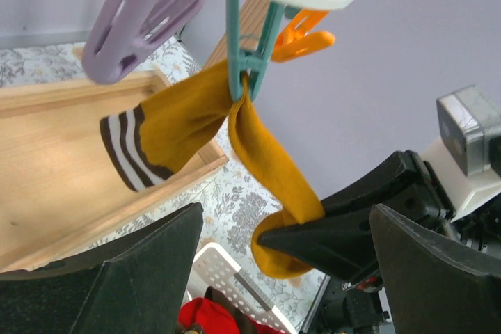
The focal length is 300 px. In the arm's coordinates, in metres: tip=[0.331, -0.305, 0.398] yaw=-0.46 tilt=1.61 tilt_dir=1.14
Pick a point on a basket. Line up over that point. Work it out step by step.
Basket: pixel (216, 271)
Going straight down, the gripper lands: below the picture
Error right in the picture ≈ 0.123 m
Error up in the picture ≈ 0.115 m
Picture right, in the arm's axes = (cos(yaw), sin(yaw)) = (cos(-0.46), sin(-0.46)) = (0.896, -0.444)
Picture up, in the arm's axes = (-sin(yaw), cos(yaw)) = (0.444, 0.896)
Move = error right * picture right + error up * picture up = 0.123 * (0.896, -0.444) + 0.115 * (0.444, 0.896) = (0.161, 0.048) m
New position = tip + move = (0.331, -0.305) + (0.161, 0.048) = (0.492, -0.257) m
Distance to move = sqrt(0.161^2 + 0.048^2) = 0.168 m
Lined up already (within 0.02 m)? 0.168 >= 0.02, so no
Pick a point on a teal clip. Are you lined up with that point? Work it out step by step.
Teal clip: pixel (247, 60)
Going straight down, the gripper lands: below the picture
Error right in the picture ≈ -0.046 m
Error up in the picture ≈ 0.055 m
Picture right, in the arm's axes = (cos(yaw), sin(yaw)) = (cos(-0.46), sin(-0.46)) = (0.896, -0.444)
Picture up, in the arm's axes = (-sin(yaw), cos(yaw)) = (0.444, 0.896)
Move = error right * picture right + error up * picture up = -0.046 * (0.896, -0.444) + 0.055 * (0.444, 0.896) = (-0.017, 0.070) m
New position = tip + move = (0.331, -0.305) + (-0.017, 0.070) = (0.314, -0.235) m
Distance to move = sqrt((-0.017)^2 + 0.070^2) = 0.072 m
Lined up (within 0.02 m)? 0.072 >= 0.02, so no
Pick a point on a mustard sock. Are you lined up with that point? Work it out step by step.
Mustard sock: pixel (153, 136)
Going straight down, the gripper lands: below the picture
Error right in the picture ≈ -0.064 m
Error up in the picture ≈ 0.068 m
Picture right, in the arm's axes = (cos(yaw), sin(yaw)) = (cos(-0.46), sin(-0.46)) = (0.896, -0.444)
Picture up, in the arm's axes = (-sin(yaw), cos(yaw)) = (0.444, 0.896)
Move = error right * picture right + error up * picture up = -0.064 * (0.896, -0.444) + 0.068 * (0.444, 0.896) = (-0.027, 0.089) m
New position = tip + move = (0.331, -0.305) + (-0.027, 0.089) = (0.304, -0.216) m
Distance to move = sqrt((-0.027)^2 + 0.089^2) = 0.093 m
Lined up (within 0.02 m)? 0.093 >= 0.02, so no
